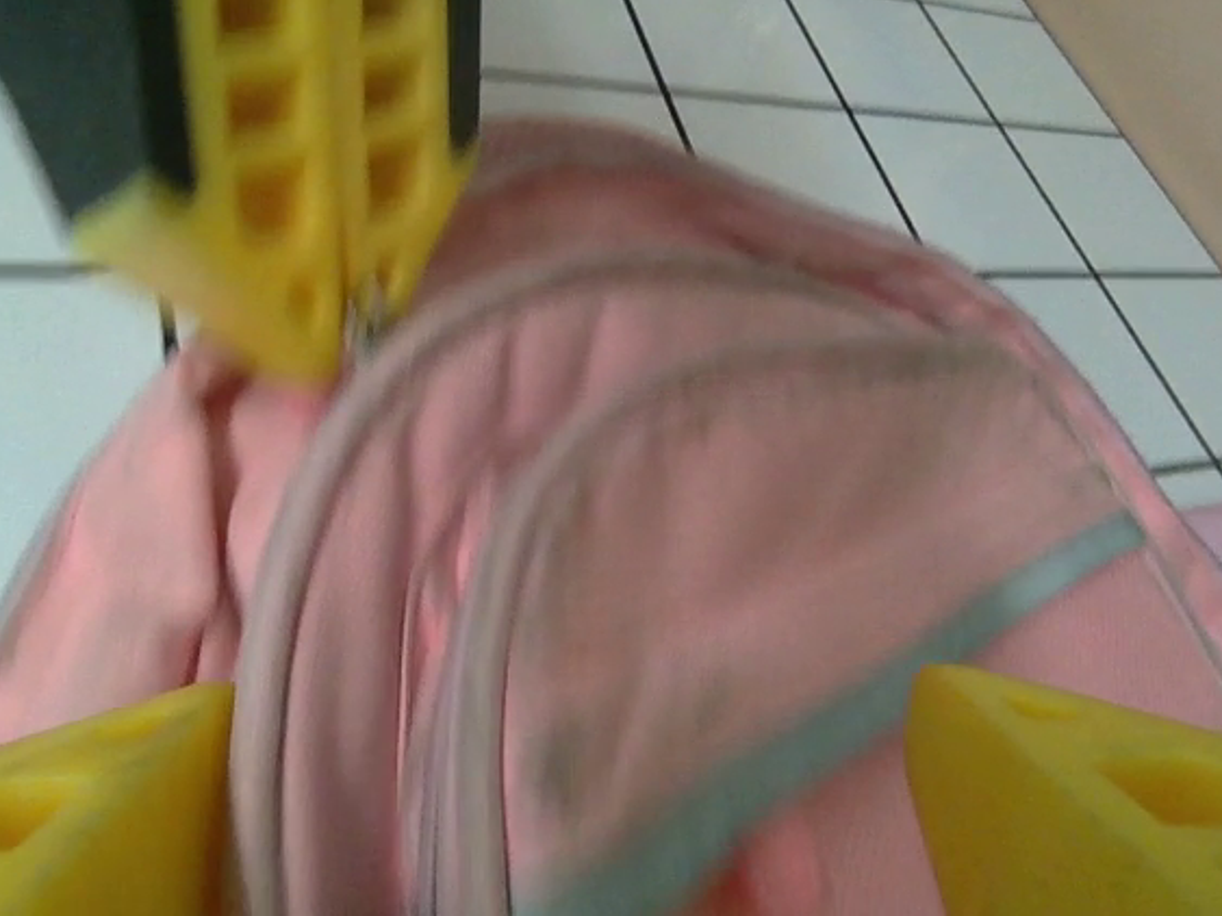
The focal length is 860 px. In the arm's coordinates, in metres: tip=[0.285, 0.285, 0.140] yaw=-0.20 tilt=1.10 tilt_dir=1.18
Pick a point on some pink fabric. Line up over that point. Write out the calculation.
Pink fabric: at (730, 526)
Going straight down, the gripper lands at: (383, 860)
Offset right in the image ≈ 0.052 m
Offset up in the image ≈ 0.052 m
Image right, in the arm's axes = (cos(yaw), sin(yaw)) = (cos(-0.20), sin(-0.20)) = (0.980, -0.199)
Image up, in the arm's axes = (-sin(yaw), cos(yaw)) = (0.199, 0.980)
Move = offset right * image right + offset up * image up = 0.052 * (0.980, -0.199) + 0.052 * (0.199, 0.980) = (0.061, 0.041) m
Goal = tip + move = (0.285, 0.285) + (0.061, 0.041) = (0.346, 0.326) m
Length of the move = sqrt(0.061^2 + 0.041^2) = 0.073 m
Already lined up (within 0.02 m)? 0.073 >= 0.02, so no
